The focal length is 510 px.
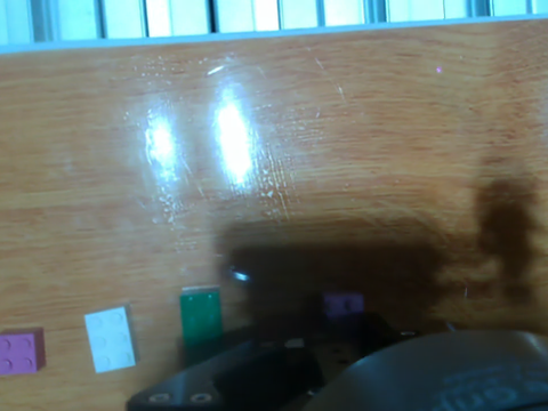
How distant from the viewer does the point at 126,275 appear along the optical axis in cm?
21.5

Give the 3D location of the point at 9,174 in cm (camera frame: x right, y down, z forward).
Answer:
(-10.9, -1.3, 21.0)

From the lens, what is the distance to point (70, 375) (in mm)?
214

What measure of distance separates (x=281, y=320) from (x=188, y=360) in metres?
0.04

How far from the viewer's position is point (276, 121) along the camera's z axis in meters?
0.22

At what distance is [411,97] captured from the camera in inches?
8.73

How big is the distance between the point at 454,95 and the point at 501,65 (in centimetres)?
2.4

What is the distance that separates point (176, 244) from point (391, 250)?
0.09m

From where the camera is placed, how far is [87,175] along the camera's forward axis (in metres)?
0.21

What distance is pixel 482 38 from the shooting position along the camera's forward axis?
223mm

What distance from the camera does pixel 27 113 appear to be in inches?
8.26

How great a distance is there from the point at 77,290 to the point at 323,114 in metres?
0.13

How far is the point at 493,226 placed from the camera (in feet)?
0.74

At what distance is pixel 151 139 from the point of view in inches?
8.43

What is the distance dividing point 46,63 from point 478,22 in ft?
0.60

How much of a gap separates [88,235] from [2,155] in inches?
1.87

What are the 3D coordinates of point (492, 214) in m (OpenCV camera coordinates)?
(0.094, 0.004, 0.226)

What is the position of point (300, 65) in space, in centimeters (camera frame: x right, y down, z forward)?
(1.1, -5.9, 21.8)
